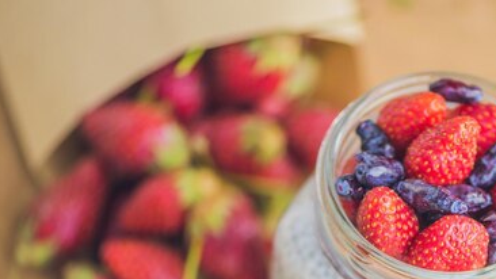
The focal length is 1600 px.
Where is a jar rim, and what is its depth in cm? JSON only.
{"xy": [416, 275], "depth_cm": 44.3}
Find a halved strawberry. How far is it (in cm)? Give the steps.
Location: (443, 152)
Endpoints: (411, 178), (479, 125)
Apparent size = √((479 − 411)² + (178 − 125)²) = 86 px
Actual size ≈ 2.4 cm
Depth = focal length × actual size ÷ apparent size = 1600 × 2.4 ÷ 86 = 44.7 cm
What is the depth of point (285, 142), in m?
0.58
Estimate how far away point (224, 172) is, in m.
0.57
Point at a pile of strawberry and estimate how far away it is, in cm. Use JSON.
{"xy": [182, 218], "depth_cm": 54.8}
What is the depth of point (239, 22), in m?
0.54
